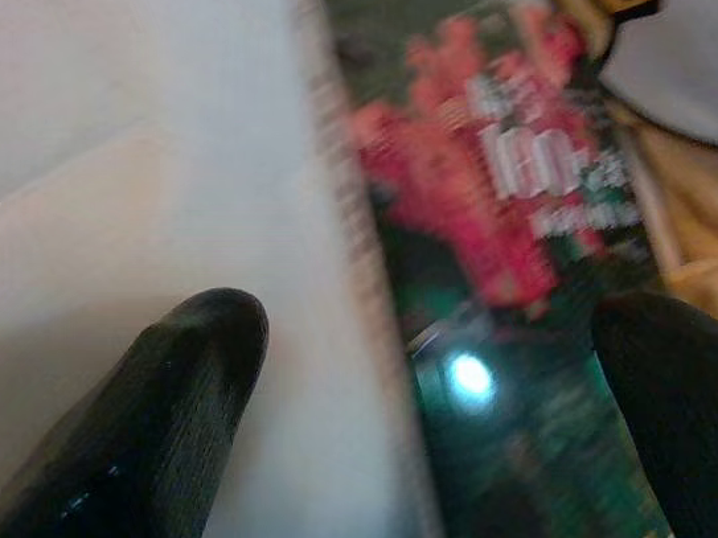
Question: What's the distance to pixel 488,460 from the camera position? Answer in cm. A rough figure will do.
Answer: Estimated at 14 centimeters.

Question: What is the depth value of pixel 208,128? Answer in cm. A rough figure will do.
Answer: Around 12 centimeters.

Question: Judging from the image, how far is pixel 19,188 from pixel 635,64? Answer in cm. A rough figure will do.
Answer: Close to 25 centimeters.

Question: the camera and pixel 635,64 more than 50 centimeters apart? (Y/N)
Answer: N

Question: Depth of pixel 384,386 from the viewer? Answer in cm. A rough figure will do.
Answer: About 13 centimeters from the camera.

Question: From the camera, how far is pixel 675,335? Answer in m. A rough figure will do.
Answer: It's about 0.08 meters away.

